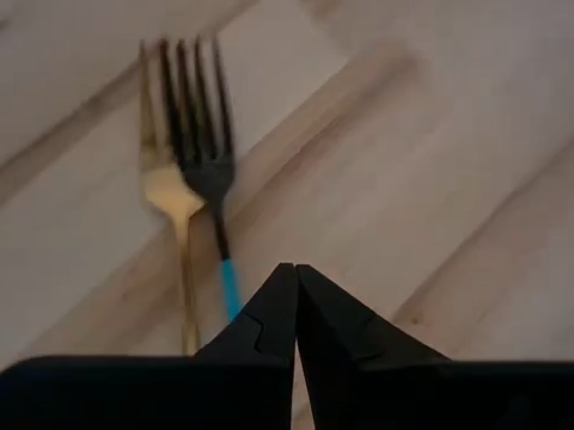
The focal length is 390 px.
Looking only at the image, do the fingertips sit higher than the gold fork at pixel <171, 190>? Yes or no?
no
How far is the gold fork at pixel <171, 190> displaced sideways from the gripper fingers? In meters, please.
0.045m to the left
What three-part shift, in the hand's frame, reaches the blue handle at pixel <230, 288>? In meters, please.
0.023m to the left, then 0.021m down, then 0.035m forward
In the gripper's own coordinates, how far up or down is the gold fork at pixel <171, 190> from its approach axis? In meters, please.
0.016m up
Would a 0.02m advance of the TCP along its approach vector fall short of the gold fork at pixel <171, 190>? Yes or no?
yes
